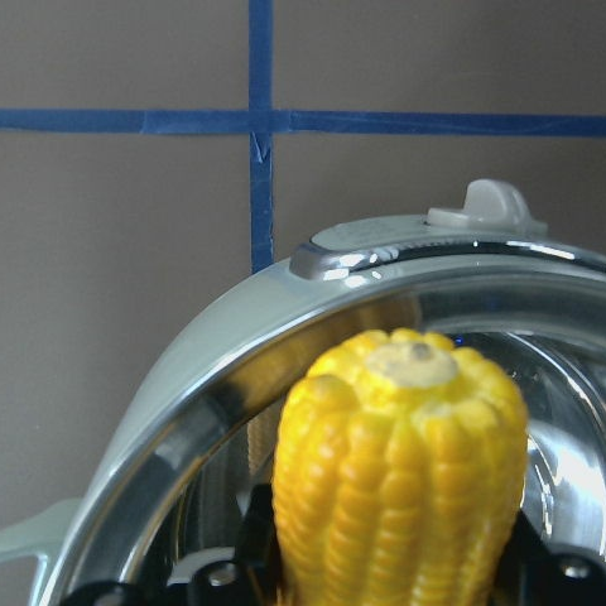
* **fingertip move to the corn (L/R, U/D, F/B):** 0 cm to the right, then 3 cm up, then 5 cm back
